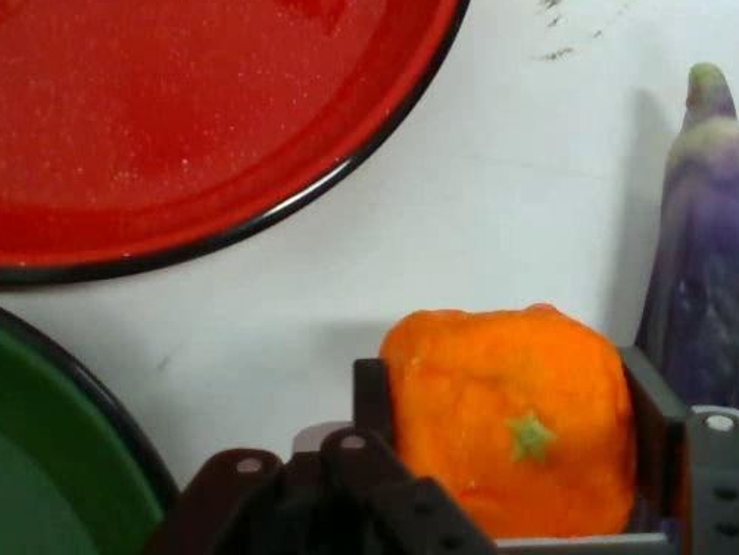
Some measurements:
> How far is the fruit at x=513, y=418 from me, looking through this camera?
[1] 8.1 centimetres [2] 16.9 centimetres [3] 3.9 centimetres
2
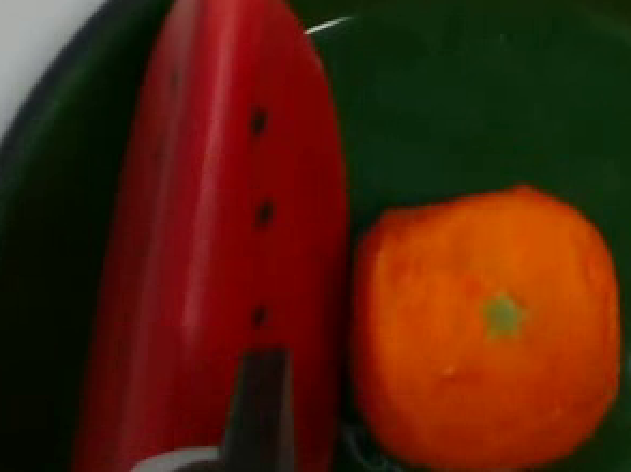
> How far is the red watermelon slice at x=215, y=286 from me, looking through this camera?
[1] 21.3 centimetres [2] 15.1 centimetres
1
